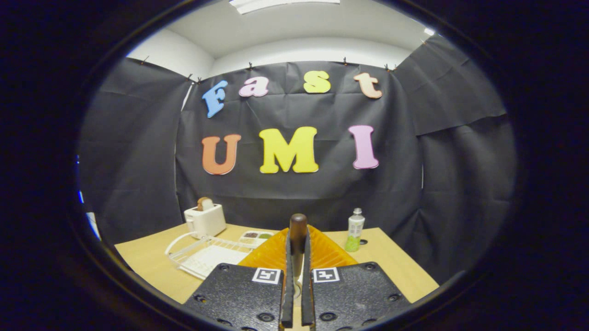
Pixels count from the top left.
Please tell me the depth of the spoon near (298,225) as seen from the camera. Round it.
~11 centimetres
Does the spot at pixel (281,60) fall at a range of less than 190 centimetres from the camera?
yes
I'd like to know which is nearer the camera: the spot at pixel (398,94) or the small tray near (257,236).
the small tray near (257,236)
